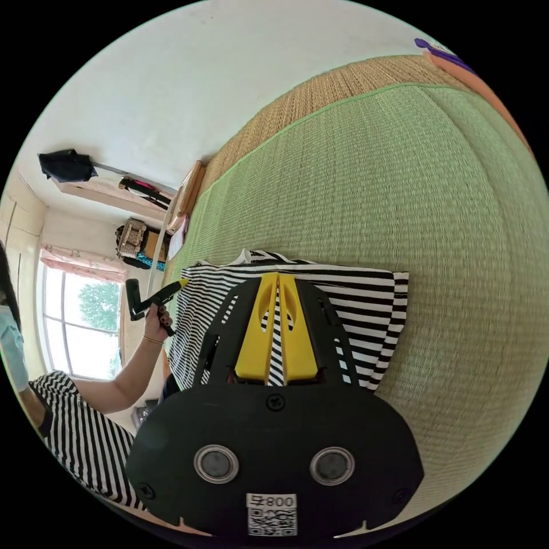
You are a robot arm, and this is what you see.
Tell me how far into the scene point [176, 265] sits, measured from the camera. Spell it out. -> Thirty-one inches.
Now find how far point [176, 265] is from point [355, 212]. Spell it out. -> Thirty-six inches.
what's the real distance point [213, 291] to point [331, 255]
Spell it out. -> Twelve inches.
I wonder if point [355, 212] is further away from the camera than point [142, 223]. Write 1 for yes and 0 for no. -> 0
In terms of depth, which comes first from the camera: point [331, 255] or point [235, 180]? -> Point [331, 255].
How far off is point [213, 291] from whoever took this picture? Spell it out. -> Fifteen inches.
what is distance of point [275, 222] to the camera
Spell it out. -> Eleven inches.
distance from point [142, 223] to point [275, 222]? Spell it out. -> One hundred eight inches.
